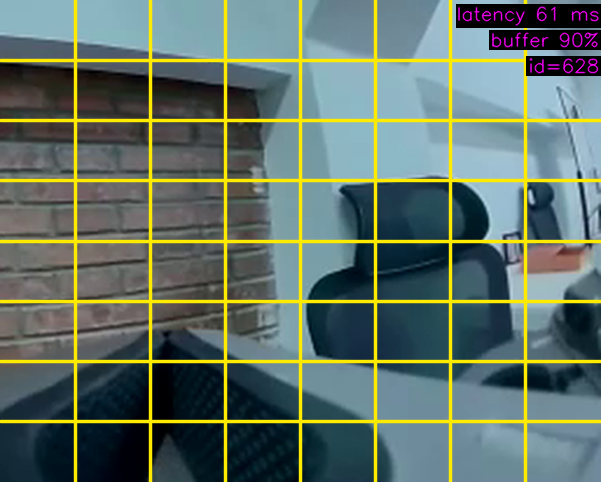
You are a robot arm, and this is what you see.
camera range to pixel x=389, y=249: 624mm
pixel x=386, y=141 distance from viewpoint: 810mm
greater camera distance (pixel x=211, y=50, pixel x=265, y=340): Pixel x=265, y=340
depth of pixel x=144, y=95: 603mm
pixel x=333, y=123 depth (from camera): 696mm
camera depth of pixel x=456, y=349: 755mm
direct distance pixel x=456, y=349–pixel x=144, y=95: 807mm
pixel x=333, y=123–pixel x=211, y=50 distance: 277mm
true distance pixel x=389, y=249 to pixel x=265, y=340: 349mm
